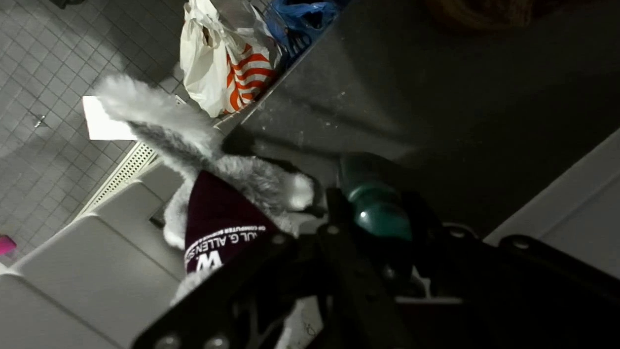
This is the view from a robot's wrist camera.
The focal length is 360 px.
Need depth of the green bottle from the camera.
0.146 meters

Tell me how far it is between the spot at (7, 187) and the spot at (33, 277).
1.300 meters

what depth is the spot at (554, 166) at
0.279 meters

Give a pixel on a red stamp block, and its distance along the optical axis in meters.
not in view

